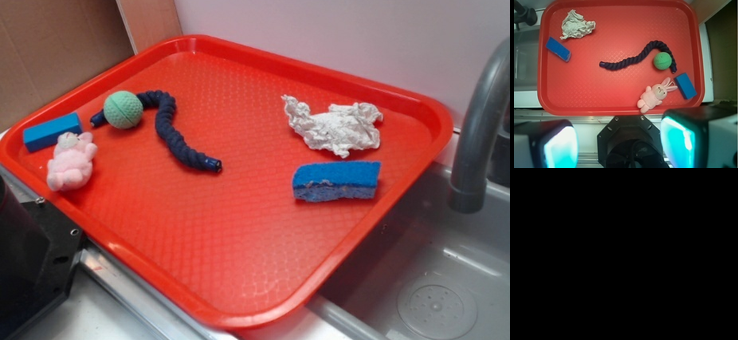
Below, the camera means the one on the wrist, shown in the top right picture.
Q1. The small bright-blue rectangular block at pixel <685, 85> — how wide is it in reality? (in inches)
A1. about 1.4 inches

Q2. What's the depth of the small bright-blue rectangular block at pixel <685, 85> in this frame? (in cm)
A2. about 28.1 centimeters

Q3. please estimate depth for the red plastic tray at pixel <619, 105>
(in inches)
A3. about 11.3 inches

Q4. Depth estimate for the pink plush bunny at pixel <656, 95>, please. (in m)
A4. about 0.260 meters

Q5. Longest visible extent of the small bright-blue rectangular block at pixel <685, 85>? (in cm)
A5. about 6.5 centimeters

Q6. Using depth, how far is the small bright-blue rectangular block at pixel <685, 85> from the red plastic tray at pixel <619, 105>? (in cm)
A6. about 17.2 centimeters

